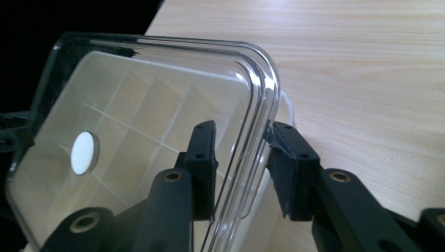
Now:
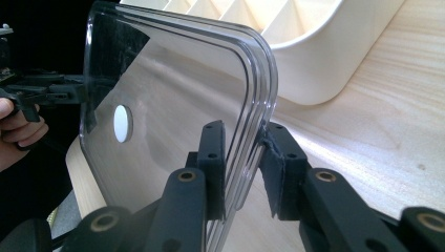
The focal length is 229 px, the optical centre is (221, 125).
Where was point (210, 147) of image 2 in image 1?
on the gripper
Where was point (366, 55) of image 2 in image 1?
out of view
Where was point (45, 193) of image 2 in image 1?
out of view
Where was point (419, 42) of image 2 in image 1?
out of view
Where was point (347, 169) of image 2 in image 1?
out of view
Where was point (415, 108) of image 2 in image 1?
out of view
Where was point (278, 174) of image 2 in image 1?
on the gripper
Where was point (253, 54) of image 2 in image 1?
moved
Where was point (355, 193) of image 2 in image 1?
on the gripper
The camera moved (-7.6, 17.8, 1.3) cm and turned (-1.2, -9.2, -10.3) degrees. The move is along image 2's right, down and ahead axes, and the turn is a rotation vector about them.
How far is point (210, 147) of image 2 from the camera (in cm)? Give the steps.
Match in image 1: it moves with the camera, so can't triangulate
Depth by eye ≈ 8.3 cm
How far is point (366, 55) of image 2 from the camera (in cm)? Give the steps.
Match in image 1: out of view, so can't triangulate
Depth by eye ≈ 16.9 cm
